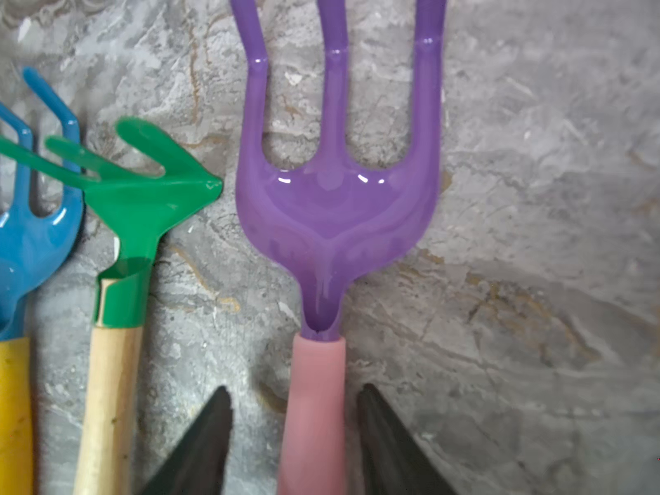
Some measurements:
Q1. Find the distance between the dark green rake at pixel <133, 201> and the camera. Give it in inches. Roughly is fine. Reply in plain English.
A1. Maybe 4 inches.

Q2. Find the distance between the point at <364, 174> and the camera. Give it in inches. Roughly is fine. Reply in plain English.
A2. Maybe 4 inches.

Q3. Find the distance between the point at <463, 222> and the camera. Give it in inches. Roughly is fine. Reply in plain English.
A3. Maybe 4 inches.

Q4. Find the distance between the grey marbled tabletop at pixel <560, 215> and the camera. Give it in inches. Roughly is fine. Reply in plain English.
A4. Maybe 4 inches.

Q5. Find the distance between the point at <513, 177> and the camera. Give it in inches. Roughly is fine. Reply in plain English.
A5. Maybe 4 inches.

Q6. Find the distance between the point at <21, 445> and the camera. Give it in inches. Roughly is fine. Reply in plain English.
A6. Maybe 4 inches.

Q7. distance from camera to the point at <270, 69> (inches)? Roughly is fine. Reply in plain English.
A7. It's about 4 inches away.

